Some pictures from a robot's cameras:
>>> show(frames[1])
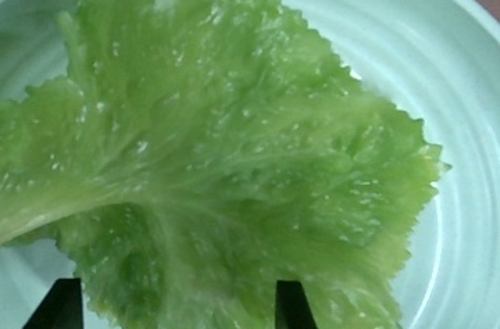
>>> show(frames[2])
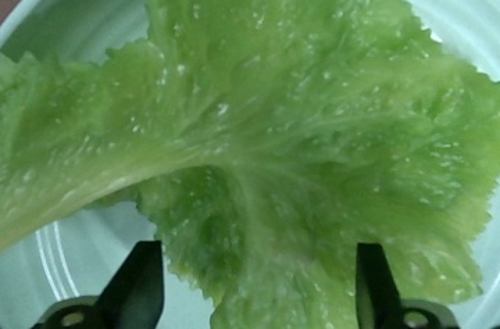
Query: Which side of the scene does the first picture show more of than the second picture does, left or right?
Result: right
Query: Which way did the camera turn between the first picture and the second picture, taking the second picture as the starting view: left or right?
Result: right
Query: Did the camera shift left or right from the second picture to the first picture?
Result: right
